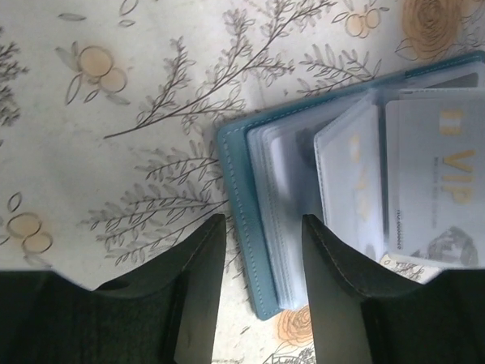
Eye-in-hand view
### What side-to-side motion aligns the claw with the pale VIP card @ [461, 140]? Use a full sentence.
The lateral shift required before the jaws line up with the pale VIP card @ [461, 140] is 0.079 m right.

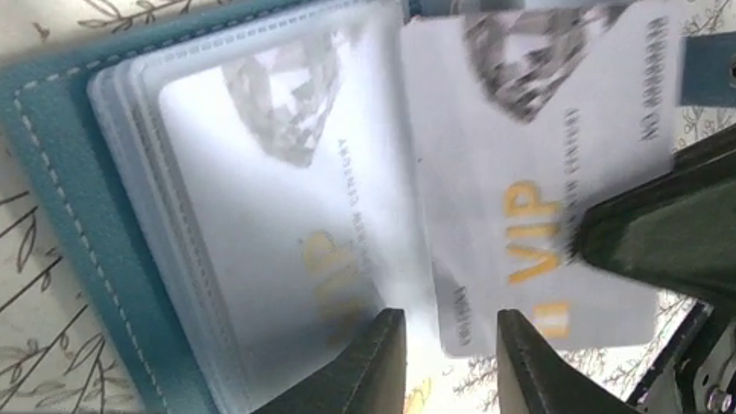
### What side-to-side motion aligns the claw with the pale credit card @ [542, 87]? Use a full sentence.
The lateral shift required before the jaws line up with the pale credit card @ [542, 87] is 0.018 m right.

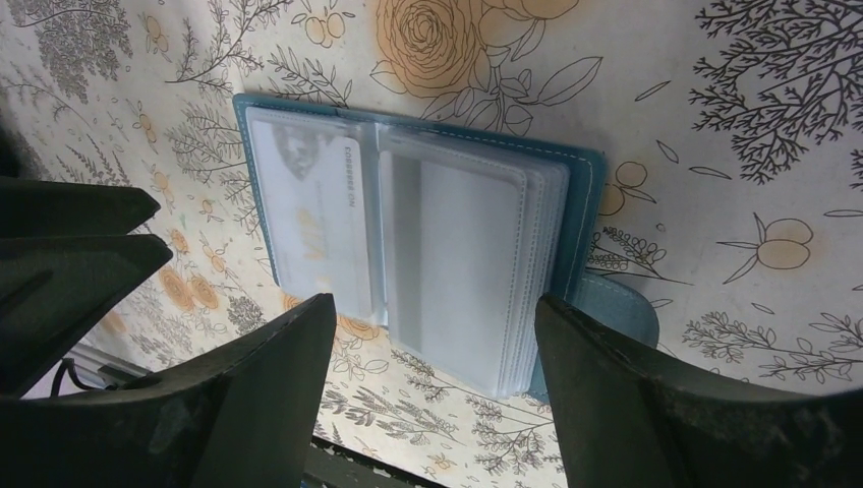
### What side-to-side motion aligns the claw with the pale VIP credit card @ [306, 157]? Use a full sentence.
The lateral shift required before the jaws line up with the pale VIP credit card @ [306, 157] is 0.051 m left.

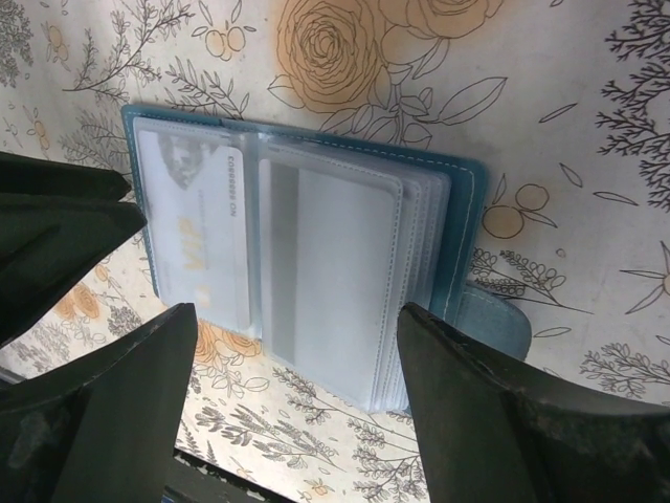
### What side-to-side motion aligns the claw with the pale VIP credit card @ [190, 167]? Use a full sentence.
The lateral shift required before the jaws line up with the pale VIP credit card @ [190, 167] is 0.042 m left.

